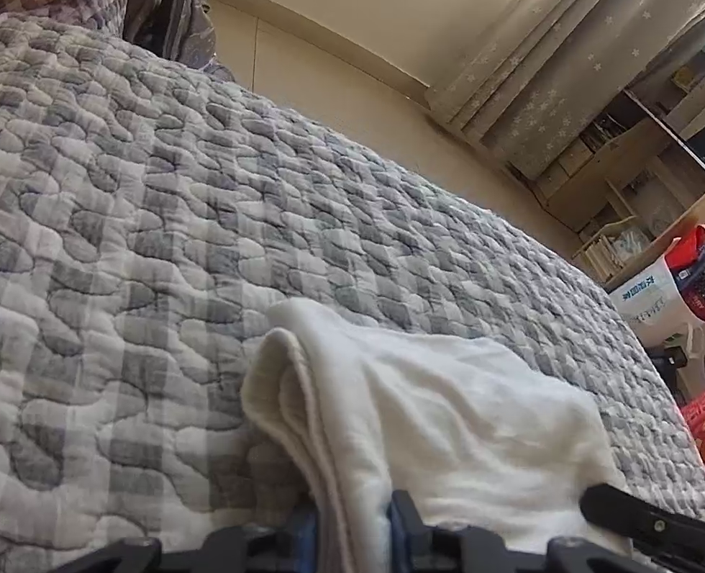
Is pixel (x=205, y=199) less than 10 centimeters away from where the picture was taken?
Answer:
No.
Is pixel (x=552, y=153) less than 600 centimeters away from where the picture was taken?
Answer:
Yes.
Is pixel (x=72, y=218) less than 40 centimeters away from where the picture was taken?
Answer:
Yes.
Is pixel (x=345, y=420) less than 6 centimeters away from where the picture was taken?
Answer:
No.
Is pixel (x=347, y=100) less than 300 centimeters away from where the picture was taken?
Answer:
Yes.
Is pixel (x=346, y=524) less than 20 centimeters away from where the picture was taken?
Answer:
Yes.
